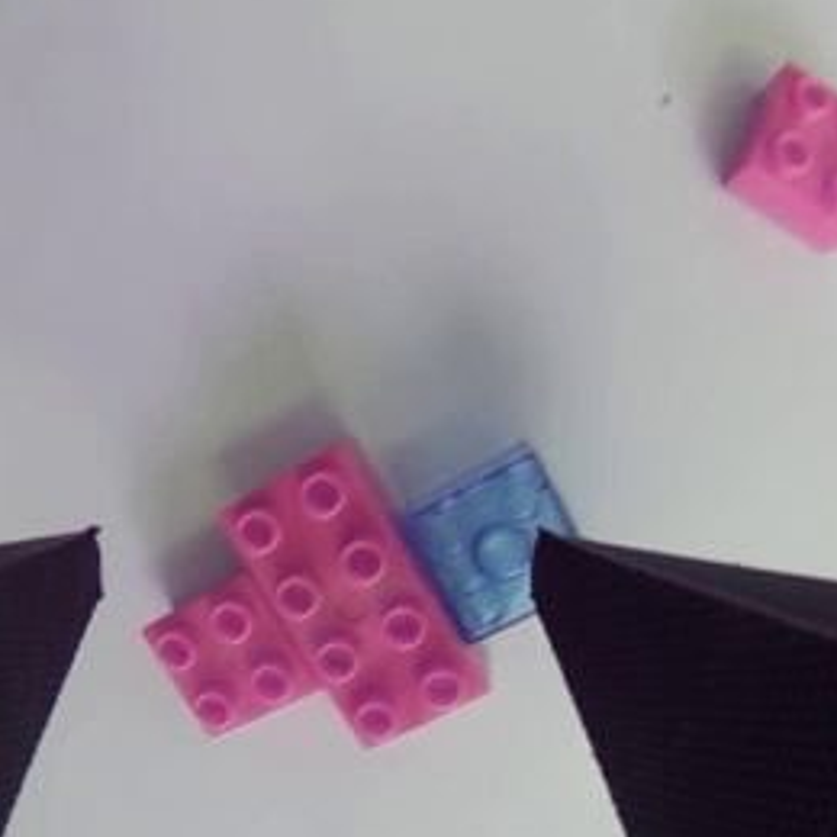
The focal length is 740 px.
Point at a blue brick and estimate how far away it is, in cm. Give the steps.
Pixel: (490, 542)
Endpoints: (435, 583), (565, 505)
Apparent size = √((565 - 435)² + (583 - 505)²) = 152 px
Physical size ≈ 3.1 cm
Depth = focal length · physical size / apparent size = 740 · 3.1 / 152 = 15.1 cm
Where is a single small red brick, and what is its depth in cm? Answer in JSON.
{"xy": [806, 159], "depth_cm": 12.7}
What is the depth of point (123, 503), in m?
0.178
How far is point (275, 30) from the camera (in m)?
0.175
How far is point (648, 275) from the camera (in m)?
0.155
